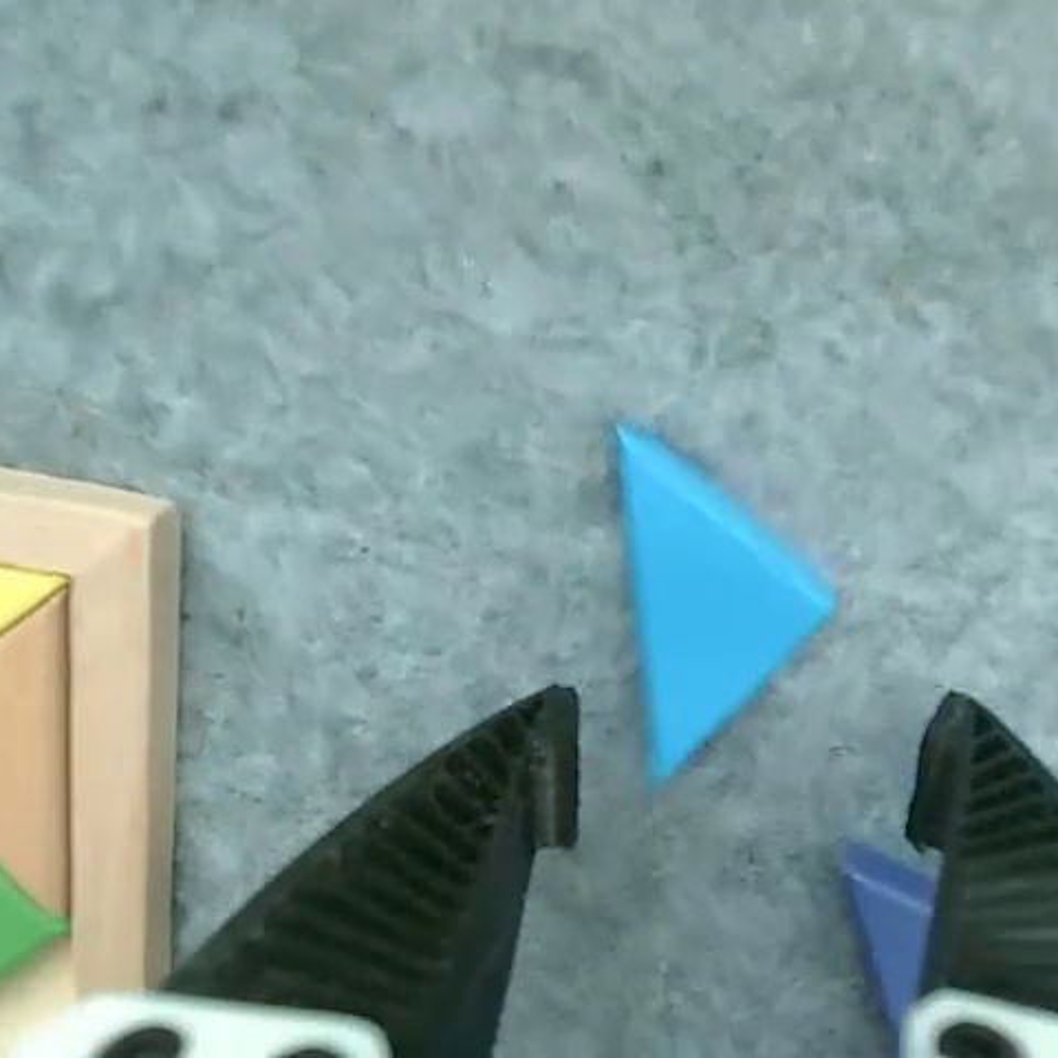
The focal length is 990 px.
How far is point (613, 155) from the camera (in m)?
0.115
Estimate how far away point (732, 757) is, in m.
0.137
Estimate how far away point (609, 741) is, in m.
0.137
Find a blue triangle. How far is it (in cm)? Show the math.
Pixel: (728, 600)
Opposite edges: (635, 603), (824, 583)
Size in pixels = √((824 - 635)² + (603 - 583)²) = 190 px
Real size ≈ 2.3 cm
Distance from the camera = focal length × real size / size in pixels = 990 × 2.3 / 190 = 12.0 cm
